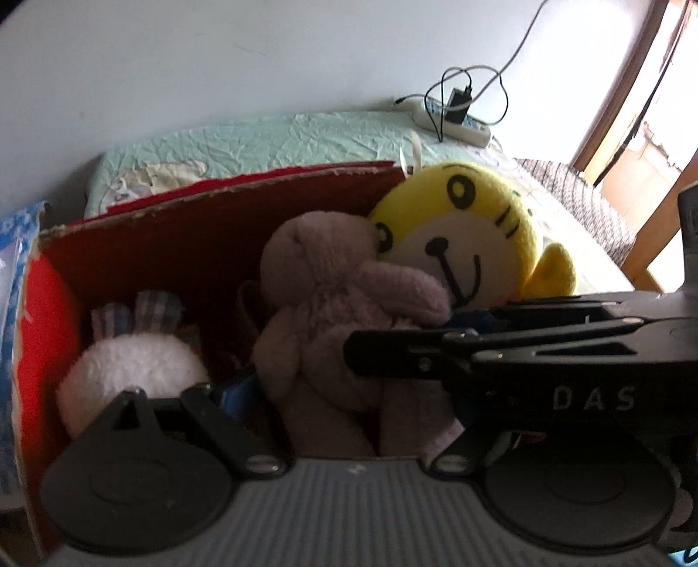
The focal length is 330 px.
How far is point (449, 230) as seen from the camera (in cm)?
16.0

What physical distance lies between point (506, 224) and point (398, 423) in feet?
0.357

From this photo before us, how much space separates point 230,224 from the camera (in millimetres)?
180

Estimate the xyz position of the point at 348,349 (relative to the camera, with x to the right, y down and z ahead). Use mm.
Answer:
(-4, 23, 118)

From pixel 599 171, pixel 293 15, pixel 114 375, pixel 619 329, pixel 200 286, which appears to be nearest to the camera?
pixel 619 329

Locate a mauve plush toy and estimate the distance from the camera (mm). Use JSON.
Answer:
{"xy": [331, 305], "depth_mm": 136}

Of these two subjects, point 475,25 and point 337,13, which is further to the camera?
point 475,25

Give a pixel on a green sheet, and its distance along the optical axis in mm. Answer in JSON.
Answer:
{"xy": [261, 140], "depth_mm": 443}

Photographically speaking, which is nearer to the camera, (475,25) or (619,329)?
(619,329)

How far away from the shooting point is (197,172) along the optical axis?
0.367 meters

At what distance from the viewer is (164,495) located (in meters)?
0.043

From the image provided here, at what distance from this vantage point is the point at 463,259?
0.159 metres

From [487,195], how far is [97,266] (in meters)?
0.226

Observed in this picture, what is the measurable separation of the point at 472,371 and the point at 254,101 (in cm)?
55.6

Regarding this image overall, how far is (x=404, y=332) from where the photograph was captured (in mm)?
110

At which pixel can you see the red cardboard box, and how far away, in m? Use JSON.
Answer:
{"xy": [174, 236], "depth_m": 0.164}

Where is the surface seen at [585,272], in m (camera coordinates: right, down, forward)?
(0.360, -0.025, 0.423)

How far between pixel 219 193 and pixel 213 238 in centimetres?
3.2

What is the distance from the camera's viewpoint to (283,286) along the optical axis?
0.147m

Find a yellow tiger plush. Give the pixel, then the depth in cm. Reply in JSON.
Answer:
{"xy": [458, 227], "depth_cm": 15.8}

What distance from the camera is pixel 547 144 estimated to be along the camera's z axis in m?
0.988
